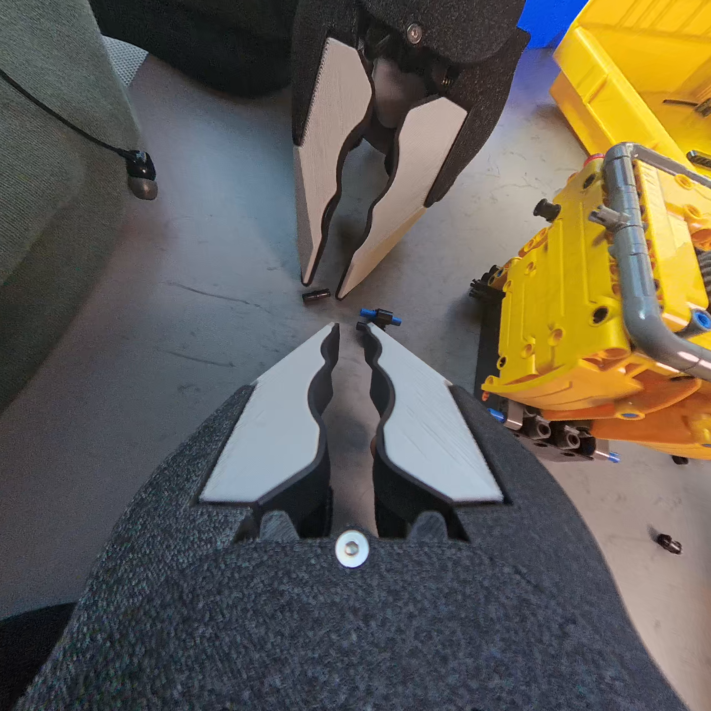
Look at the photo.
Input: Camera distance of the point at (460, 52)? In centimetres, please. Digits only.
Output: 12.0
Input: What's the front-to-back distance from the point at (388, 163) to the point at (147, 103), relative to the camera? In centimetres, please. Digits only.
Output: 3.9
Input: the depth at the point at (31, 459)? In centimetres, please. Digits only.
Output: 12.0
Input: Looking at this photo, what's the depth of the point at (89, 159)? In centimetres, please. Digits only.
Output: 12.8
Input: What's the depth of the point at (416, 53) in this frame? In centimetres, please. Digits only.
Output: 12.7
